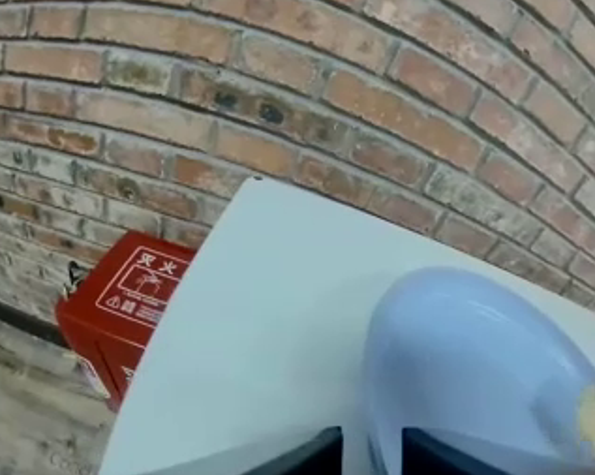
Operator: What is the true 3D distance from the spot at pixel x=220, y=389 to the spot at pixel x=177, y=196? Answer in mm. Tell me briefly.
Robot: Around 406 mm.
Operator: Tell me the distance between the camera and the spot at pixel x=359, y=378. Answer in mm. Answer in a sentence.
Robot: The depth is 146 mm.
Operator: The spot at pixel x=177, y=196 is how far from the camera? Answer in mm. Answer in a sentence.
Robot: The camera is 471 mm from the spot at pixel x=177, y=196.
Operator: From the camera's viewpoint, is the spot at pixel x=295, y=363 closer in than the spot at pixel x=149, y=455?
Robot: No
